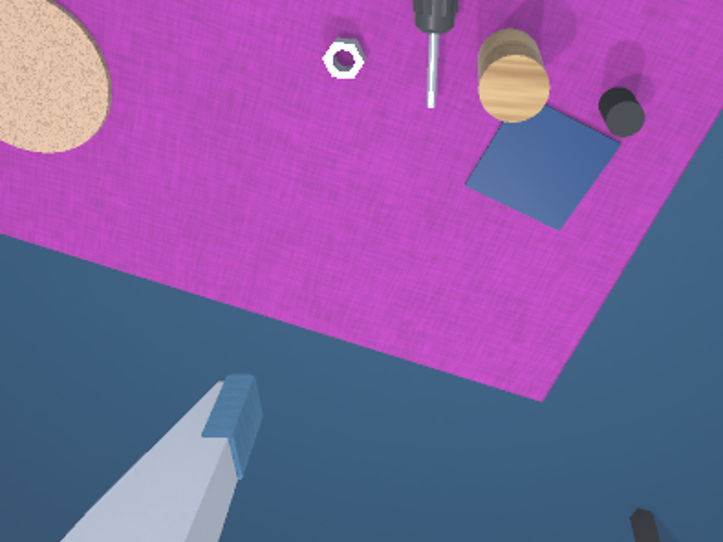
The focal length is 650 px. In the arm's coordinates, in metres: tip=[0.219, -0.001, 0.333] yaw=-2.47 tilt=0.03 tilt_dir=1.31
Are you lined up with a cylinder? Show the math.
Cylinder: pixel (511, 75)
Going straight down, the gripper lands at: (484, 36)
Error right in the picture ~ 0.012 m
Error up in the picture ~ -0.006 m
Picture right, in the arm's axes = (cos(yaw), sin(yaw)) = (cos(-2.47), sin(-2.47)) = (-0.783, -0.622)
Picture up, in the arm's axes = (-sin(yaw), cos(yaw)) = (0.622, -0.783)
Move = error right * picture right + error up * picture up = 0.012 * (-0.783, -0.622) + (-0.006) * (0.622, -0.783) = (-0.013, -0.003) m
Goal = tip + move = (0.219, -0.001) + (-0.013, -0.003) = (0.206, -0.004) m
Length of the move = sqrt((-0.013)**2 + (-0.003)**2) = 0.013 m
Lined up (within 0.02 m)? 0.013 < 0.02, so yes
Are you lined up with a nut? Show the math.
Nut: pixel (337, 66)
Going straight down, the gripper lands at: (484, 36)
Error right in the picture ~ -0.080 m
Error up in the picture ~ -0.013 m
Picture right, in the arm's axes = (cos(yaw), sin(yaw)) = (cos(-2.47), sin(-2.47)) = (-0.783, -0.622)
Picture up, in the arm's axes = (-sin(yaw), cos(yaw)) = (0.622, -0.783)
Move = error right * picture right + error up * picture up = -0.080 * (-0.783, -0.622) + (-0.013) * (0.622, -0.783) = (0.055, 0.060) m
Goal = tip + move = (0.219, -0.001) + (0.055, 0.060) = (0.274, 0.059) m
Length of the move = sqrt(0.055**2 + 0.060**2) = 0.081 m
Lined up (within 0.02 m)? 0.081 >= 0.02, so no
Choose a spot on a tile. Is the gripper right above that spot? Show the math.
Tile: pixel (542, 165)
Going straight down, the gripper lands at: (484, 36)
Error right in the picture ~ 0.034 m
Error up in the picture ~ -0.076 m
Picture right, in the arm's axes = (cos(yaw), sin(yaw)) = (cos(-2.47), sin(-2.47)) = (-0.783, -0.622)
Picture up, in the arm's axes = (-sin(yaw), cos(yaw)) = (0.622, -0.783)
Move = error right * picture right + error up * picture up = 0.034 * (-0.783, -0.622) + (-0.076) * (0.622, -0.783) = (-0.074, 0.038) m
Goal = tip + move = (0.219, -0.001) + (-0.074, 0.038) = (0.145, 0.037) m
Length of the move = sqrt((-0.074)**2 + 0.038**2) = 0.083 m
Lined up (within 0.02 m)? 0.083 >= 0.02, so no
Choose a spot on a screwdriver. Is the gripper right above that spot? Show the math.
Screwdriver: pixel (434, 0)
Going straight down, the gripper lands at: (484, 36)
Error right in the picture ~ -0.025 m
Error up in the picture ~ 0.025 m
Picture right, in the arm's axes = (cos(yaw), sin(yaw)) = (cos(-2.47), sin(-2.47)) = (-0.783, -0.622)
Picture up, in the arm's axes = (-sin(yaw), cos(yaw)) = (0.622, -0.783)
Move = error right * picture right + error up * picture up = -0.025 * (-0.783, -0.622) + 0.025 * (0.622, -0.783) = (0.035, -0.004) m
Goal = tip + move = (0.219, -0.001) + (0.035, -0.004) = (0.254, -0.005) m
Length of the move = sqrt(0.035**2 + (-0.004)**2) = 0.035 m
Lined up (within 0.02 m)? 0.035 >= 0.02, so no
